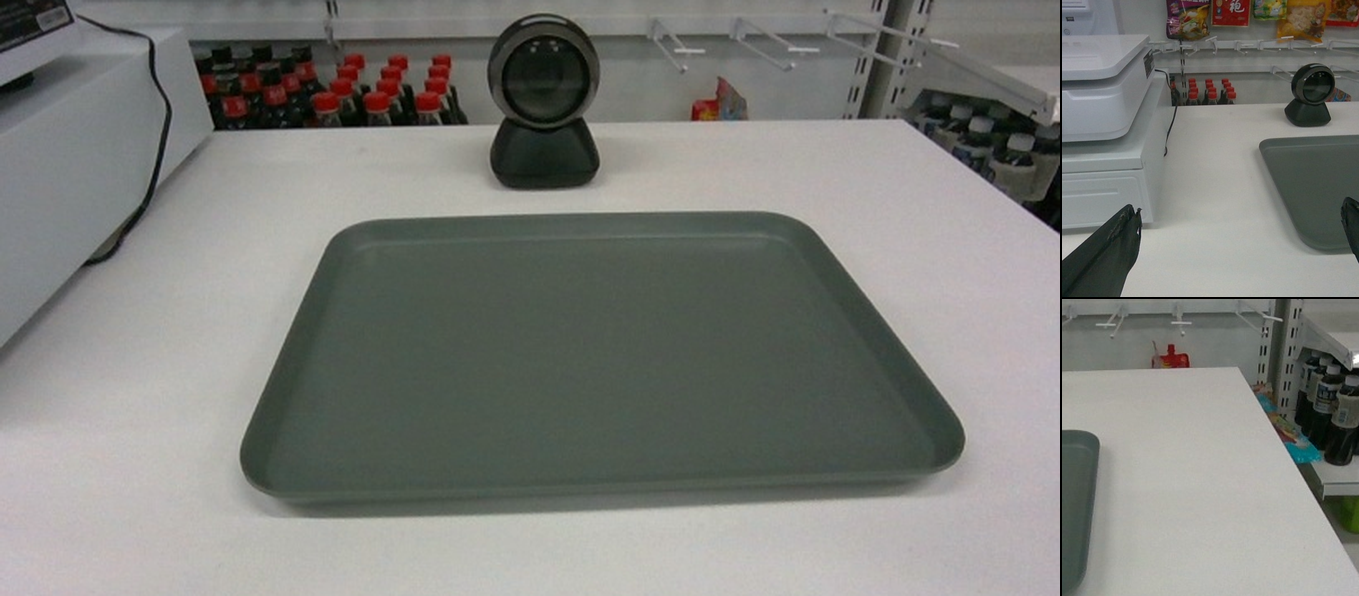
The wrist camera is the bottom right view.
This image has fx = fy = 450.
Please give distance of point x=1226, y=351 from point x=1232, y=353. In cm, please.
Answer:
~1.7cm
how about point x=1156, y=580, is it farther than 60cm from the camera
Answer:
no
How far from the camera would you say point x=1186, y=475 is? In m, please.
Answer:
~0.469m
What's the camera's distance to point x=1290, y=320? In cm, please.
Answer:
~120.2cm
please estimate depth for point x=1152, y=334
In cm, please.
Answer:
~116.8cm
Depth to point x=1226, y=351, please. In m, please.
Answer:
~1.218m
